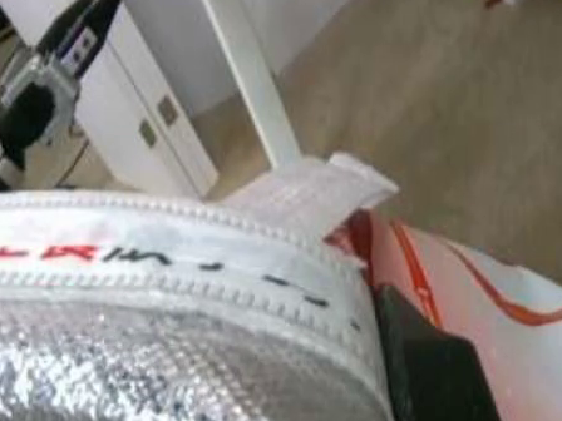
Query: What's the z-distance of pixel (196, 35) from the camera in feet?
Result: 4.8 ft
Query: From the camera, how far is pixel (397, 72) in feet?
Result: 4.1 ft
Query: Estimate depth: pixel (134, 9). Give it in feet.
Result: 4.5 ft
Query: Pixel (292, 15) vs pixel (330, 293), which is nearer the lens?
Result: pixel (330, 293)
